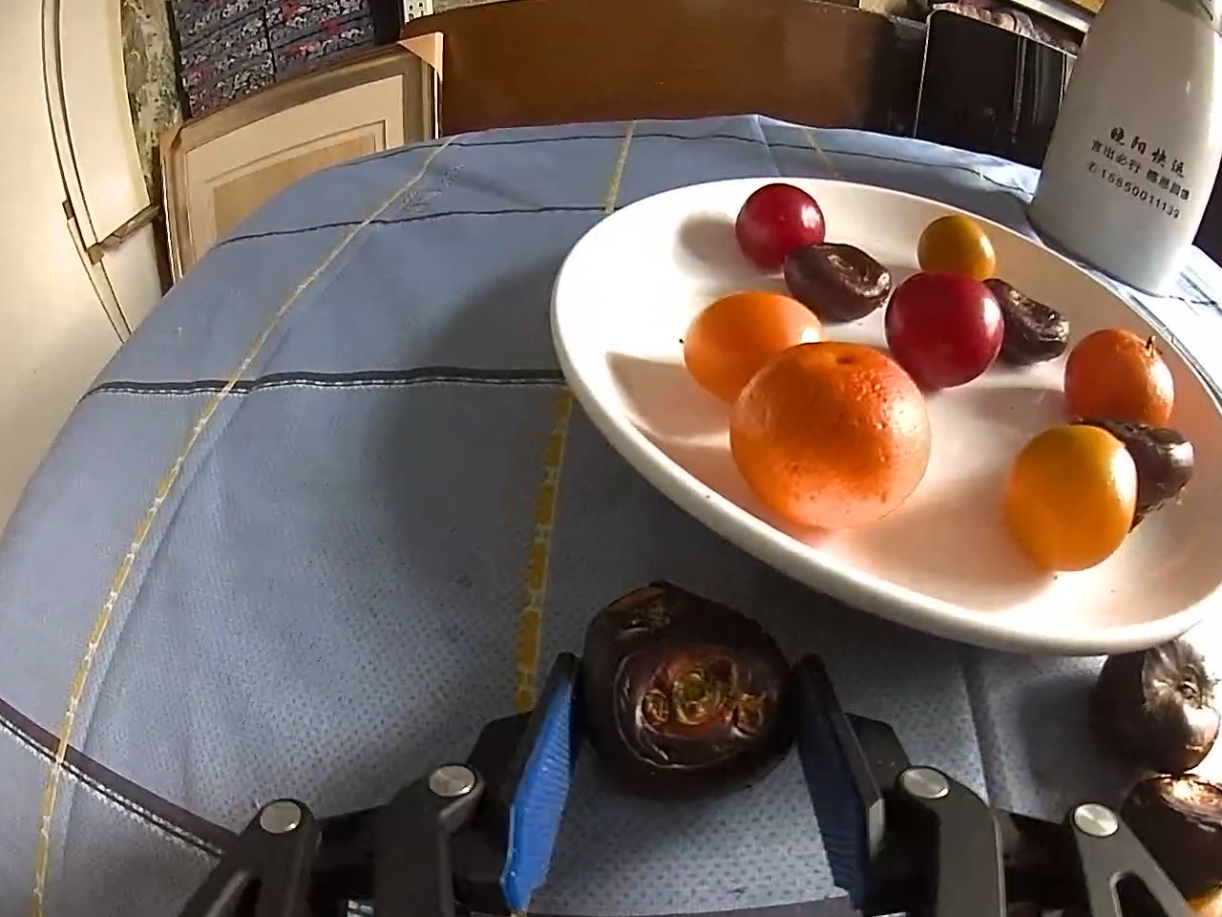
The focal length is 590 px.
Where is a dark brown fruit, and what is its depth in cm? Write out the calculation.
Pixel: (682, 676)
Opposite edges: (582, 693), (782, 684)
Size in pixels = sqrt((782 - 582)^2 + (693 - 684)^2) = 200 px
Actual size: about 3.8 cm
Depth = focal length * actual size / size in pixels = 590 * 3.8 / 200 = 11.2 cm
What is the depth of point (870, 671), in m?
0.132
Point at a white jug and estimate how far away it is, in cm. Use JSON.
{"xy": [1116, 163], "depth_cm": 26.6}
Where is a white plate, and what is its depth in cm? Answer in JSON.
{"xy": [941, 565], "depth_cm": 13.9}
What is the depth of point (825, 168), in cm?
37.4
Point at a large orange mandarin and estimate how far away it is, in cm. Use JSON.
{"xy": [830, 426], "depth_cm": 11.5}
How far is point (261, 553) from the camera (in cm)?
14.2
